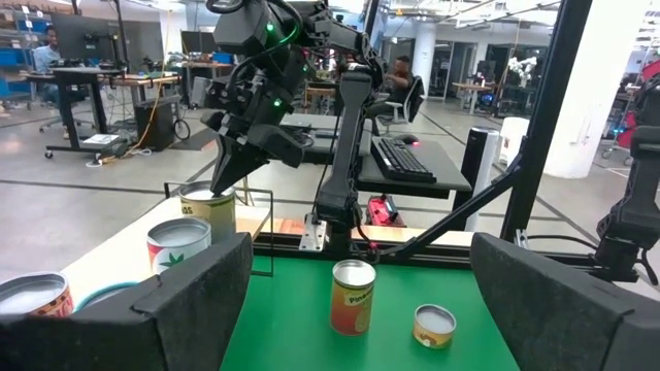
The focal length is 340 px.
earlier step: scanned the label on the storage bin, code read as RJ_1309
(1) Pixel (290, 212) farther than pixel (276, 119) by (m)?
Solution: 2.246
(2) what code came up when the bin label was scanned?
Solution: the bin label's code was RJ_1309.
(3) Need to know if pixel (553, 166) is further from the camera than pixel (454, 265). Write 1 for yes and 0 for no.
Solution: 1
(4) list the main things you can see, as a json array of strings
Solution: ["cans", "robot arm", "green surface", "black metal frame", "keyboard", "desks", "office chair", "monitor", "people", "white pillar"]
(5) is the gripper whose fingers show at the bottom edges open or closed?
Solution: it's open
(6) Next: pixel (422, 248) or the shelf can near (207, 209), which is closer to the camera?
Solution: shelf can near (207, 209)
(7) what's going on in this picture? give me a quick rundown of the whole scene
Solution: a robot workspace with a green surface holding a taller can and a short can, and more cans on a light wooden surface to the left. a black robot arm is reaching down to one of the cans on the left. behind it is a big open office or lab with desks, a keyboard, chairs and a couple of people.
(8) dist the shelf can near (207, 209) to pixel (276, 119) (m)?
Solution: 0.140
